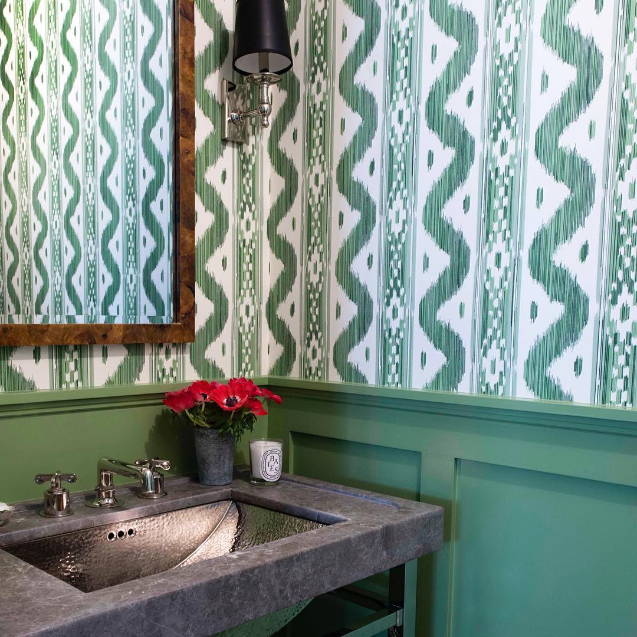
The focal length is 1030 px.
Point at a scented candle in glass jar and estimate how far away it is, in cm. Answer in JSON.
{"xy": [265, 460], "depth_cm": 204.1}
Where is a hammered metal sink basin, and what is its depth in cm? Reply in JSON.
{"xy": [156, 543], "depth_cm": 187.8}
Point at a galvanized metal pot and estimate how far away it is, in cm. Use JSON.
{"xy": [214, 456], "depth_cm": 202.3}
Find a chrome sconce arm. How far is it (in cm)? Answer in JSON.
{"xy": [241, 108], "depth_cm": 220.8}
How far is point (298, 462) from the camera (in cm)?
225.5
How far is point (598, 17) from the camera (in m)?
1.783
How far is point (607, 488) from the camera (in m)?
1.785
